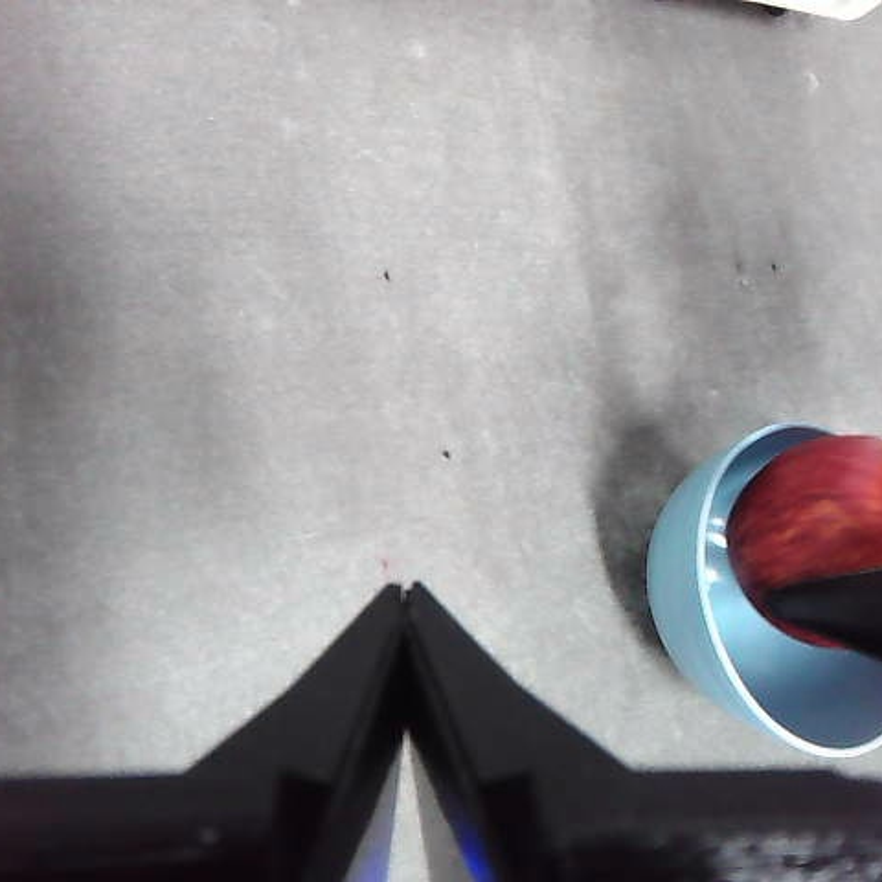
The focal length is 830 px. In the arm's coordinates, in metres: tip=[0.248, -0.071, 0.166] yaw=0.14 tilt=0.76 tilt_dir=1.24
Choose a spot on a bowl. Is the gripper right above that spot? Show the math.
Bowl: at (702, 609)
Where the gripper would land: (206, 675)
Error right in the picture: about 0.164 m
Error up in the picture: about 0.022 m
Picture right, in the arm's axes = (cos(yaw), sin(yaw)) = (cos(0.14), sin(0.14)) = (0.990, 0.140)
Picture up, in the arm's axes = (-sin(yaw), cos(yaw)) = (-0.140, 0.990)
Move = error right * picture right + error up * picture up = 0.164 * (0.990, 0.140) + 0.022 * (-0.140, 0.990) = (0.159, 0.045) m
New position = tip + move = (0.248, -0.071) + (0.159, 0.045) = (0.407, -0.026) m
Distance to move = sqrt(0.159^2 + 0.045^2) = 0.165 m
Lined up (within 0.02 m)? 0.165 >= 0.02, so no
